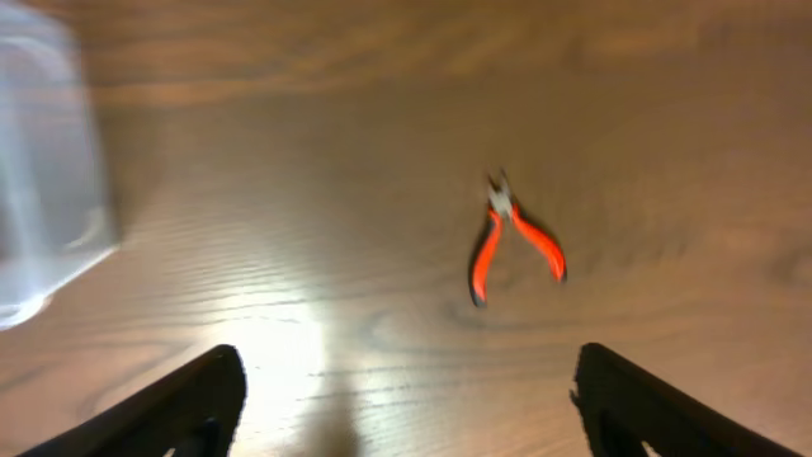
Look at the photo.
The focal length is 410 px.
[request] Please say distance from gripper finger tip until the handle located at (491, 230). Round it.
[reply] 10 in.
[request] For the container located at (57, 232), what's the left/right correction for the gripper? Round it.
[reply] 10 in left.
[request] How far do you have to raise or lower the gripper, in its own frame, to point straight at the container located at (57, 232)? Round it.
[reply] 2 in down.
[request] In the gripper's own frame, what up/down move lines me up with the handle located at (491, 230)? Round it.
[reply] 3 in down.
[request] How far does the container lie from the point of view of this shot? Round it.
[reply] 12 in.
